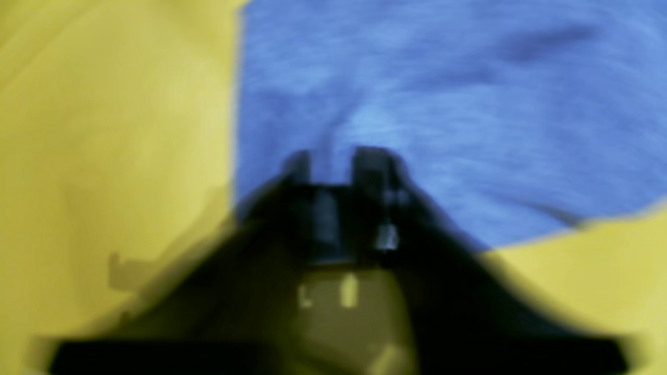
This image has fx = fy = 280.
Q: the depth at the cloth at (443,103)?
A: 12.6 cm
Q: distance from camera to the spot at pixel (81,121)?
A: 12.5 cm
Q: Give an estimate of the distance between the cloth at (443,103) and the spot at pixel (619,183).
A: 8.0 cm
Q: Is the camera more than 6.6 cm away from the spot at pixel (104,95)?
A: yes
